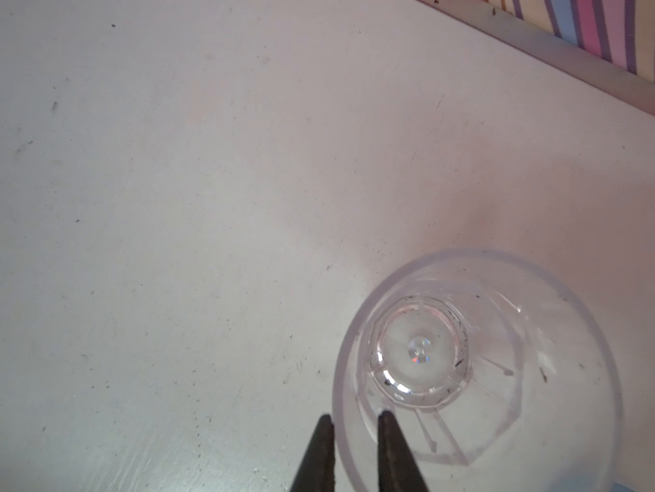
(1) In this photo, does pixel x=129, y=123 lie less than 20 inches from the point the shot was taken from? (Y/N)
Solution: Y
(2) What's the distance to pixel x=345, y=0 from the camera position? Roughly is fine.
Solution: 8 inches
(3) Estimate the true distance between pixel x=433, y=131 and pixel x=593, y=315. Roughly is fine.
Solution: 5 inches
(4) From this vantage point, how far off is pixel x=319, y=22? Roughly is fine.
Solution: 8 inches
(5) Pixel x=128, y=61 nearer to the lens than pixel x=593, y=315? (Y/N)
Solution: N
(6) How far into the scene is pixel x=419, y=191, counting from the camera? Roughly is fine.
Solution: 7 inches
(7) What is the distance between the camera and pixel x=433, y=131? Roughly is fine.
Solution: 8 inches
